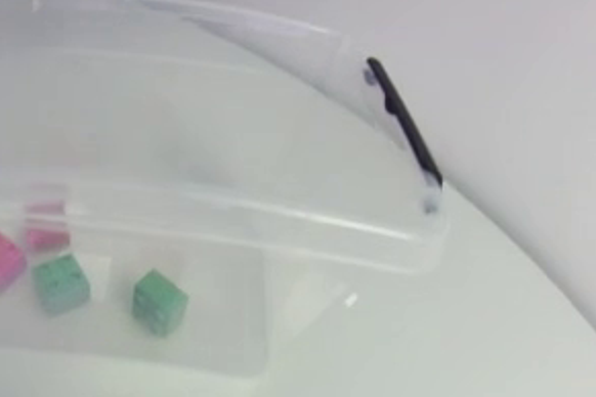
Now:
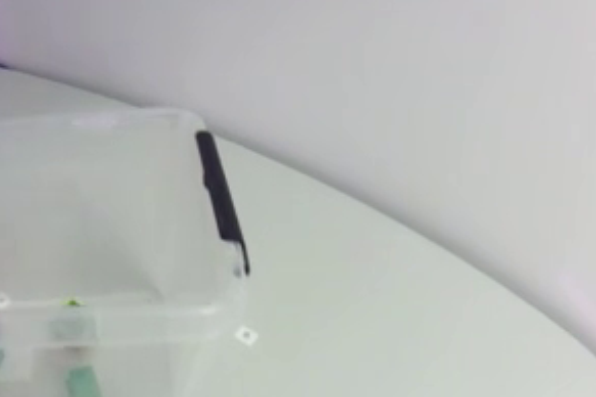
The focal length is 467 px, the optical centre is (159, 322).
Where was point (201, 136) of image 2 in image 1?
[372, 62]
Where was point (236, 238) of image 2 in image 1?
[433, 171]
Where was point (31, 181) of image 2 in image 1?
[155, 71]
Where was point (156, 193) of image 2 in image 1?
[291, 117]
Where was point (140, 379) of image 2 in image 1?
[274, 316]
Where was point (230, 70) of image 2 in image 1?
[343, 25]
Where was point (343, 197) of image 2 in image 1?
hidden
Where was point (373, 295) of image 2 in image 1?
[465, 282]
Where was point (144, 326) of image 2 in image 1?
[351, 243]
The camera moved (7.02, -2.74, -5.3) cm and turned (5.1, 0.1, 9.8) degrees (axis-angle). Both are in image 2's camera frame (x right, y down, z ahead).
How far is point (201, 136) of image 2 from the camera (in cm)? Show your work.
Match in image 1: (372, 62)
Lens distortion: too large to triangulate
Estimated depth: about 28.6 cm
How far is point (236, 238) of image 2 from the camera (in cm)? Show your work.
Match in image 1: (433, 171)
Lens distortion: too large to triangulate
Estimated depth: about 23.1 cm
